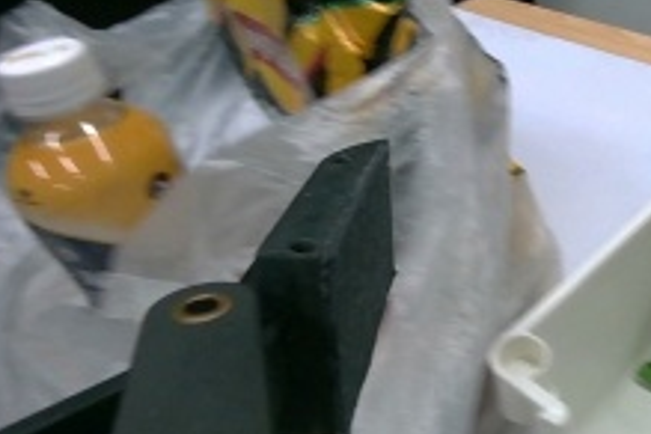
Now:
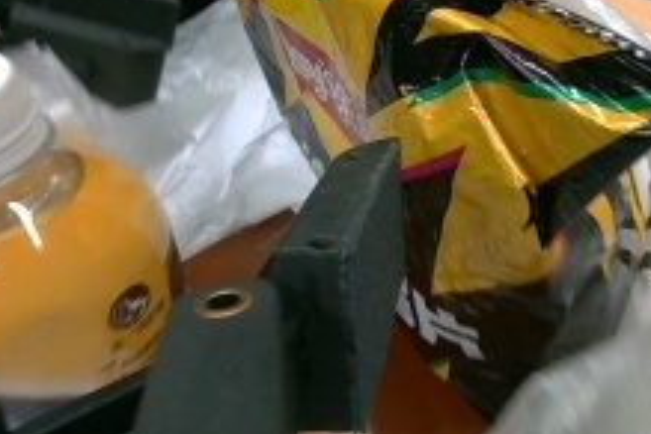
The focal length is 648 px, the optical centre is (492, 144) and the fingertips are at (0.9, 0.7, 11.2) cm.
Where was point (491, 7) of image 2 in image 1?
out of view
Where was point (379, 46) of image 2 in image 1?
[289, 6]
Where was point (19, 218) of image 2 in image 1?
[89, 131]
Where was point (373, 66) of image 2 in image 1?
[288, 20]
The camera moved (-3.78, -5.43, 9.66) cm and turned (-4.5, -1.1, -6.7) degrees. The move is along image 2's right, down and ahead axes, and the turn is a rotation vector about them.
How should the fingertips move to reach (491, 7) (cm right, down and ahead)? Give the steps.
Same point in image 1: out of view, so can't triangulate
Depth by eye: about 10.9 cm
Right of the camera = (x - centre x) * depth / focal length = (491 - 492) * 10.9 / 648 = 0.0 cm
Down from the camera = (y - centre y) * depth / focal length = (7 - 144) * 10.9 / 648 = -2.3 cm
Offset = (right, down, depth) - fingertips = (0.0, -2.3, 10.9) - (0.9, 0.7, 11.2) = (-0.9, -3.0, -0.3) cm
Between the fingers? no
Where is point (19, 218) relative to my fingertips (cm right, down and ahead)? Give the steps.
Same point in image 1: (89, 131)
Lens distortion: small
Corrected for the turn = (89, 131) rotated by (4.5, 1.1, 6.7) degrees = (110, 34)
Disparity in y = 34 - 218 = -184 px
Pixels from centre = 34 - 144 = -110 px
Depth = (focal length * move down - pixels from centre * move ahead) / disparity = (648 * (-5.43) - (-110) * 9.66) / (-184) = (-3518.64 - (-1062.6)) / (-184) = -2456.04 / (-184) = 13.3 cm
Right of the camera = (x - centre x) * depth / focal length = (19 - 492) * 13.3 / 648 = -9.7 cm
Down from the camera = (y - centre y) * depth / focal length = (218 - 144) * 13.3 / 648 = 1.5 cm
Offset = (right, down, depth) - fingertips = (-9.7, 1.5, 13.3) - (0.9, 0.7, 11.2) = (-10.6, 0.8, 2.1) cm
Between the fingers? no
